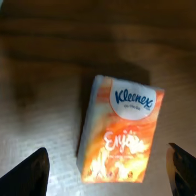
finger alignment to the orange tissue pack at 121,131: Right: 1.1 centimetres, up: 0.3 centimetres.
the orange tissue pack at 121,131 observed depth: 11.5 centimetres.
